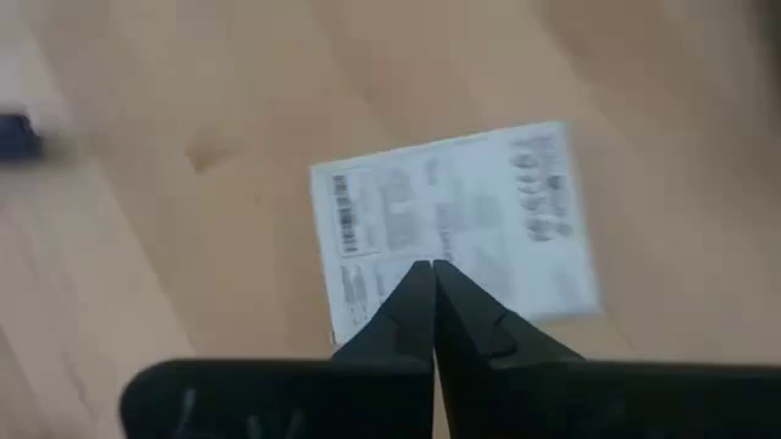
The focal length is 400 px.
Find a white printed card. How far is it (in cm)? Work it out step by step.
Pixel: (458, 226)
Opposite edges: (321, 258), (581, 215)
Span in pixels = sqrt((581 - 321)**2 + (258 - 215)**2) = 264 px
Physical span ~ 11.9 cm
Distance from the camera = focal length * physical span / span in pixels = 400 * 11.9 / 264 = 18.0 cm
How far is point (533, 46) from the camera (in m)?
0.191
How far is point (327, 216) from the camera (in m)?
0.188
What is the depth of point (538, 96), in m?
0.189
